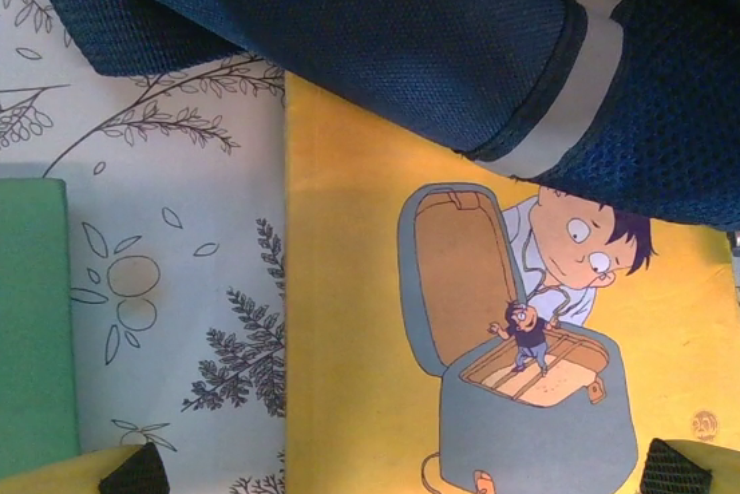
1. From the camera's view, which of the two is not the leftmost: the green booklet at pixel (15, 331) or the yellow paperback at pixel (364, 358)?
the yellow paperback
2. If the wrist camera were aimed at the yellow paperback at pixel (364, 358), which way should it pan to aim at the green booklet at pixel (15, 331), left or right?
left
